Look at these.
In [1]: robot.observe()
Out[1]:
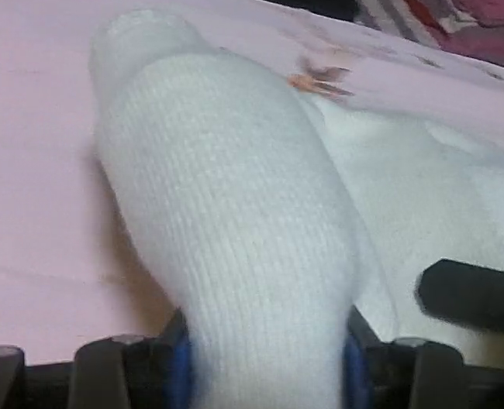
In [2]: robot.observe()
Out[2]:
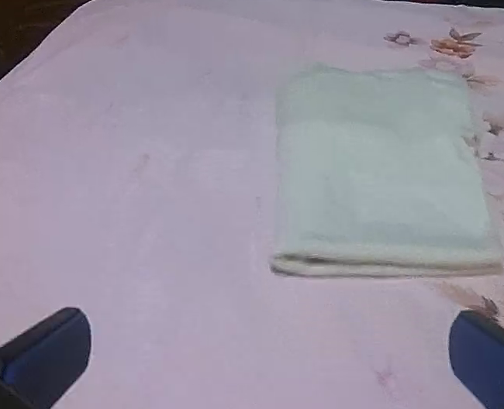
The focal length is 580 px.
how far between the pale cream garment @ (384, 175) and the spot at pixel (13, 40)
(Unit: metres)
I'd say 2.619 m.
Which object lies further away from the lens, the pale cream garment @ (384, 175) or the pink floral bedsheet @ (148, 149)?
The pink floral bedsheet, by depth.
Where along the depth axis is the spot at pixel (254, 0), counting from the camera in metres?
Close to 0.856 m.
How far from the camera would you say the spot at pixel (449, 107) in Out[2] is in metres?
Close to 0.536 m.
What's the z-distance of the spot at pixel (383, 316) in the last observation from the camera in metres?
0.413 m.
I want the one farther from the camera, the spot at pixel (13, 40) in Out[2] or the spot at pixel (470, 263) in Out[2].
That's the spot at pixel (13, 40) in Out[2].
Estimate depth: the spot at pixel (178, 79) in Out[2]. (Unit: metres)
It's roughly 0.685 m from the lens.
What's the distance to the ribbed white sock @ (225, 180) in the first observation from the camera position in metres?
It's about 0.152 m away.
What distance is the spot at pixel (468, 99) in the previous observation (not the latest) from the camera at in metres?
Looks like 0.535 m.
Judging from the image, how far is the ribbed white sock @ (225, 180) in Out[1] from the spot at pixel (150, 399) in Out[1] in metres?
Around 0.065 m.
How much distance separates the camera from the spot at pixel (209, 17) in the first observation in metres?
0.473 m.
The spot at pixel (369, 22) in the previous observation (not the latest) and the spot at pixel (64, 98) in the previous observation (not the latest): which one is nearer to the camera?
Should be the spot at pixel (64, 98) in the previous observation (not the latest).
